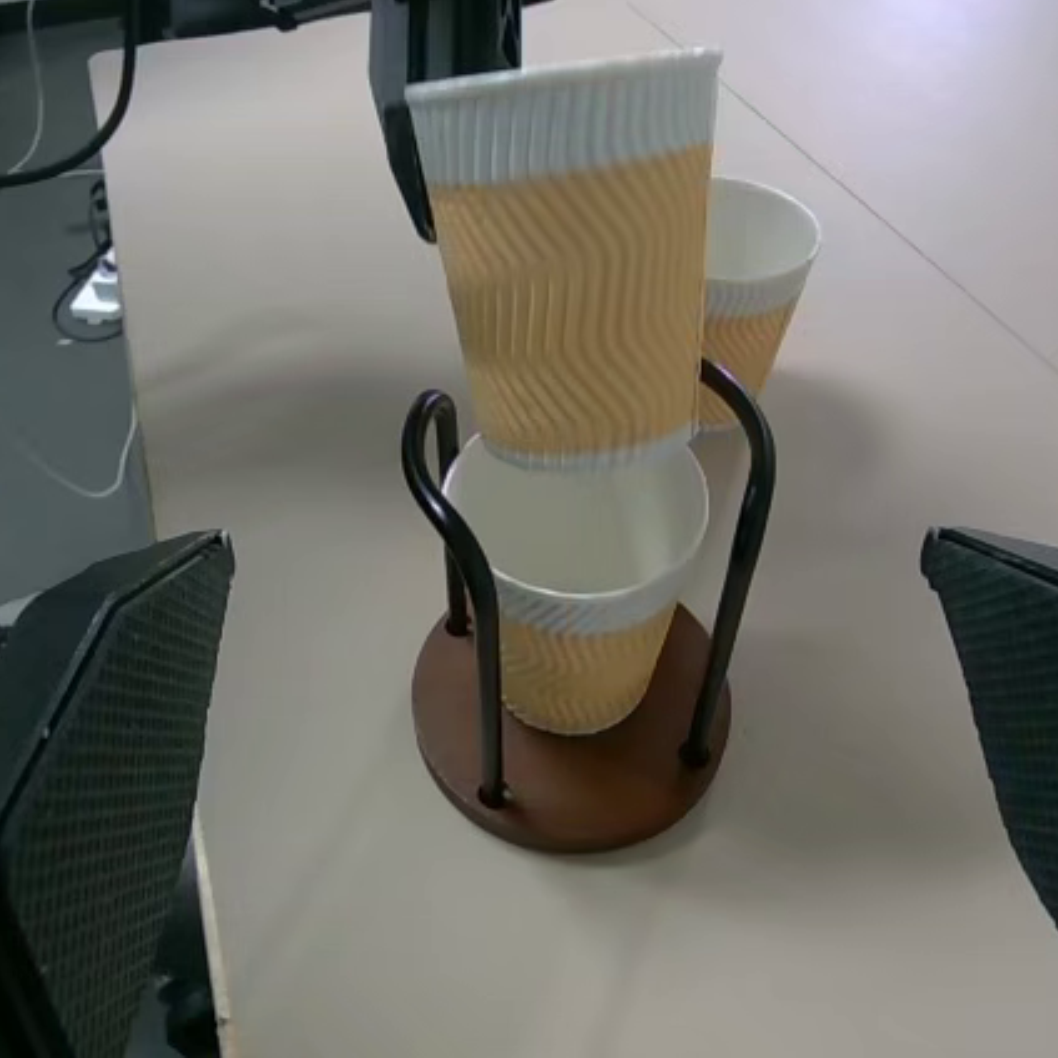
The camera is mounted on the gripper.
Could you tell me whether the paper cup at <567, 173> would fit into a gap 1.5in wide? no
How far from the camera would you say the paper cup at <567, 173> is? The paper cup at <567, 173> appears at a camera distance of 7.5in.
